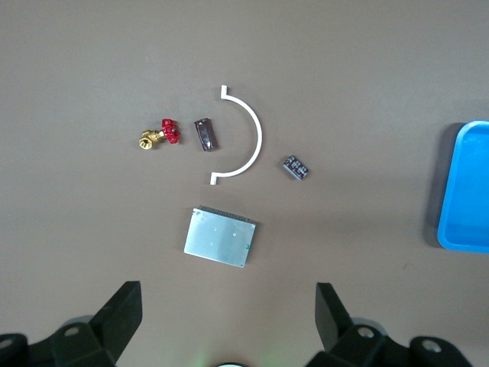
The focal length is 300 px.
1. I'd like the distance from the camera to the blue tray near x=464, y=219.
~62.3 cm
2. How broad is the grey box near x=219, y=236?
~13.2 cm
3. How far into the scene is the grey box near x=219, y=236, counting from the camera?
~61.0 cm
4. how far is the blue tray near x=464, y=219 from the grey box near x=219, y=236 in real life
~51.8 cm
